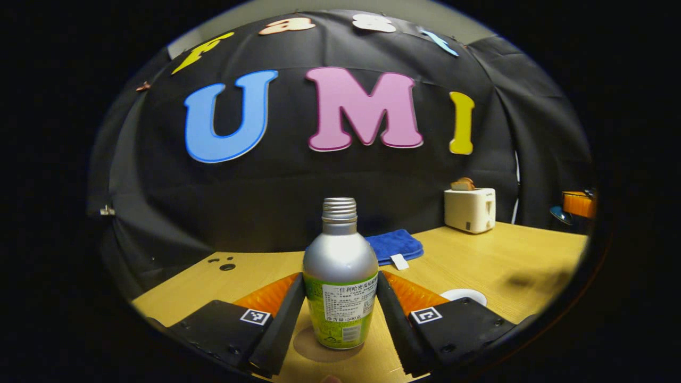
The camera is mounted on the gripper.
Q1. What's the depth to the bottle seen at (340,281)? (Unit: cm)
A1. Approximately 10.1 cm

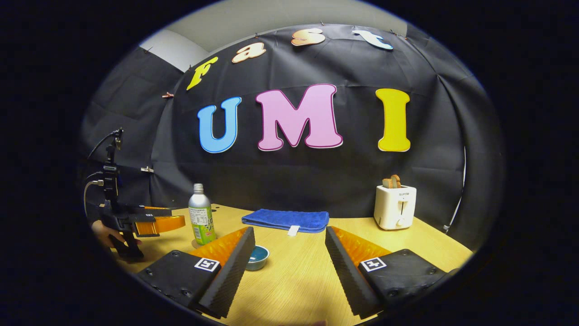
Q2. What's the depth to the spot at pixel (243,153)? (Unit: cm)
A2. Approximately 70.1 cm

